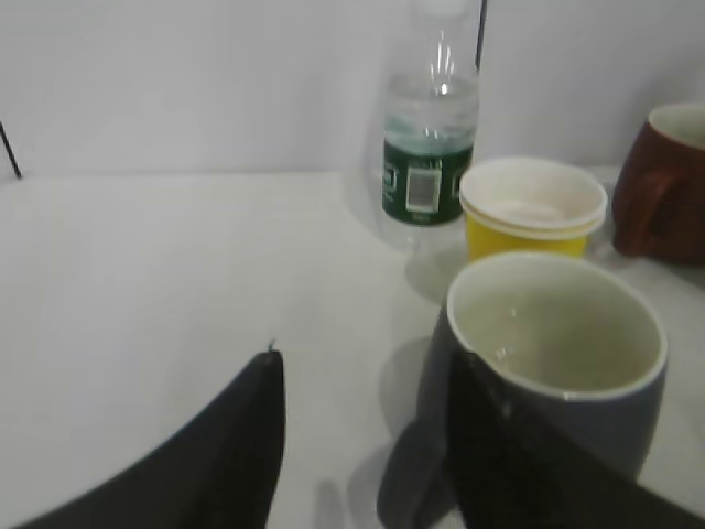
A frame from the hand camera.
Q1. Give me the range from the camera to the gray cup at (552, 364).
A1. Approximately 21.7 centimeters.

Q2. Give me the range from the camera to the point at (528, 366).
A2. Approximately 22.1 centimeters.

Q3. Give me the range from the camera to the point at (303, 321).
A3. Approximately 31.3 centimeters.

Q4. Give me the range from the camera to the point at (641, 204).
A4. Approximately 32.2 centimeters.

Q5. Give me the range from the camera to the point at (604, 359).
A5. Approximately 20.2 centimeters.

